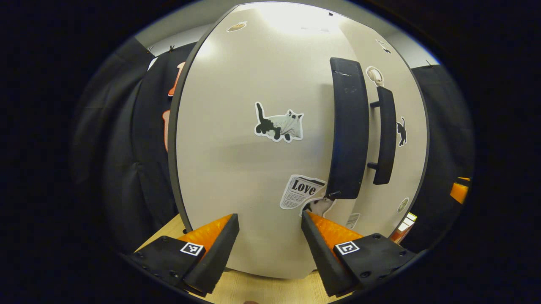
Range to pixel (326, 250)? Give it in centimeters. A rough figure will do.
7
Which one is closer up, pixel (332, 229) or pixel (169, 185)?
pixel (332, 229)
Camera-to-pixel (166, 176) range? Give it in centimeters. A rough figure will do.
56
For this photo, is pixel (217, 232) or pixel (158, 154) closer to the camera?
pixel (217, 232)
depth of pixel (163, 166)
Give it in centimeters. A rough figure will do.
55
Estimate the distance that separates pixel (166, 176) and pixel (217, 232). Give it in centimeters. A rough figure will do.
70
